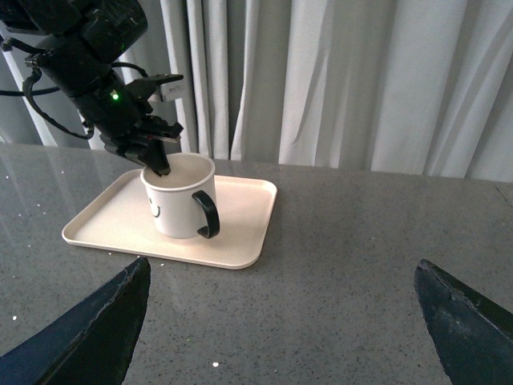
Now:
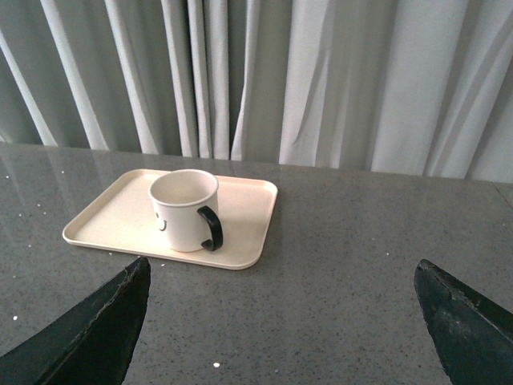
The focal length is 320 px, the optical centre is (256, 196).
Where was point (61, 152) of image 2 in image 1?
[61, 153]
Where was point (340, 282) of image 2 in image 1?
[339, 282]
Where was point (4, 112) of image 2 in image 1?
[4, 112]
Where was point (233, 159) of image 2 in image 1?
[233, 159]
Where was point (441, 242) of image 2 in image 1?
[440, 241]
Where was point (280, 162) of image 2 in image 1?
[280, 162]
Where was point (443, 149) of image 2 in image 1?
[443, 148]
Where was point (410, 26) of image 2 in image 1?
[410, 25]
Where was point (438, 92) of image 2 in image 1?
[438, 91]
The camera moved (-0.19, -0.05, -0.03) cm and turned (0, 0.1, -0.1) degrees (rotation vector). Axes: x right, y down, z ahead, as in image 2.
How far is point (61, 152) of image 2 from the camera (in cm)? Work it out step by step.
Same point in image 1: (61, 153)
Lens distortion: small
Corrected for the turn = (61, 153) rotated by (0, -0.1, 0.1) degrees = (60, 153)
Parallax in x = 60 − 61 = -1 px, too small to triangulate
Depth ≈ 73.8 cm
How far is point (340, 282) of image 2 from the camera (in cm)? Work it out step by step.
Same point in image 1: (339, 282)
Lens distortion: small
Corrected for the turn = (339, 282) rotated by (0, -0.1, 0.1) degrees = (338, 282)
Parallax in x = 338 − 340 = -2 px, too small to triangulate
Depth ≈ 40.3 cm
